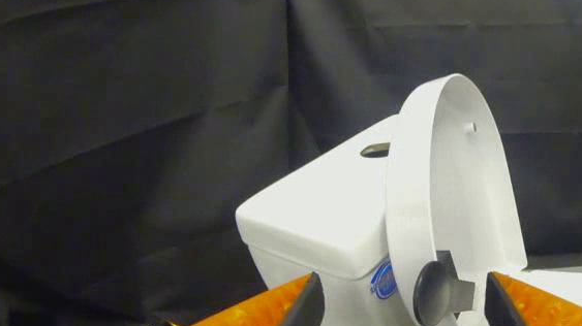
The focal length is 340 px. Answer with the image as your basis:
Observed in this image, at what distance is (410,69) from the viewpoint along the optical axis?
993mm

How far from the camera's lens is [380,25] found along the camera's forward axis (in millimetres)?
983

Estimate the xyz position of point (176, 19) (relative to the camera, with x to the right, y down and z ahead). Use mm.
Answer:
(-351, -424, 822)

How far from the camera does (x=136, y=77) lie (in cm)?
77.7

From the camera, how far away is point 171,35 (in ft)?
2.696

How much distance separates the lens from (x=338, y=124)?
1.145 metres

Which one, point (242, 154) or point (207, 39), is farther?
point (242, 154)

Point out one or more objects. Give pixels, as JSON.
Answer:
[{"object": "dark round knob", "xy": [437, 291]}, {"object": "white lid", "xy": [451, 187]}]

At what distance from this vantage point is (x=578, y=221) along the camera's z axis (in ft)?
2.770

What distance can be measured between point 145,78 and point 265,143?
1.503ft

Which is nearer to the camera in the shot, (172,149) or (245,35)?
(172,149)

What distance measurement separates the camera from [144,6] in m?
0.748

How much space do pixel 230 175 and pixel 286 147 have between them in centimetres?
25.2

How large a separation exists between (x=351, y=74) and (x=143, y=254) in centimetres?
89.6

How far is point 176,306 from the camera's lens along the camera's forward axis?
0.837 meters

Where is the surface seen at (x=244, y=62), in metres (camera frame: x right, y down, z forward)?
(-0.159, -0.341, 1.000)

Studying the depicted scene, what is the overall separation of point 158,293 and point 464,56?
1.195m
